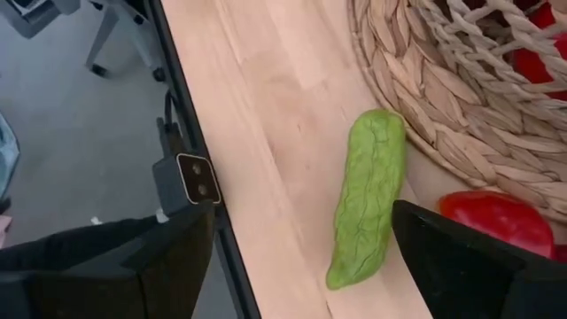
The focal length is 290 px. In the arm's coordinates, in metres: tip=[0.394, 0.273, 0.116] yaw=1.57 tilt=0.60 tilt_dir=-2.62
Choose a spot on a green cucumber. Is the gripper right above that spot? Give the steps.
Green cucumber: pixel (373, 182)
Spot straight below the gripper: (341, 208)
Gap right in the picture ≈ 0.022 m
Gap up in the picture ≈ 0.017 m
Picture right, in the arm's axes = (cos(yaw), sin(yaw)) = (cos(1.57), sin(1.57)) = (0.001, 1.000)
Picture up, in the arm's axes = (-sin(yaw), cos(yaw)) = (-1.000, 0.001)
Move = gap right × picture right + gap up × picture up = 0.022 × (0.001, 1.000) + 0.017 × (-1.000, 0.001) = (-0.017, 0.022) m
Goal = tip + move = (0.394, 0.273) + (-0.017, 0.022) = (0.377, 0.295) m
Length of the move = √((-0.017)² + 0.022²) = 0.028 m
Lined up (within 0.02 m)? 0.028 ≥ 0.02, so no
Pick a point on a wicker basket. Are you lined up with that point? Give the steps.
Wicker basket: pixel (487, 122)
Spot straight below the gripper: (341, 208)
Gap right in the picture ≈ 0.099 m
Gap up in the picture ≈ 0.058 m
Picture right, in the arm's axes = (cos(yaw), sin(yaw)) = (cos(1.57), sin(1.57)) = (0.001, 1.000)
Picture up, in the arm's axes = (-sin(yaw), cos(yaw)) = (-1.000, 0.001)
Move = gap right × picture right + gap up × picture up = 0.099 × (0.001, 1.000) + 0.058 × (-1.000, 0.001) = (-0.058, 0.099) m
Goal = tip + move = (0.394, 0.273) + (-0.058, 0.099) = (0.336, 0.372) m
Length of the move = √((-0.058)² + 0.099²) = 0.115 m
Lined up (within 0.02 m)? 0.115 ≥ 0.02, so no
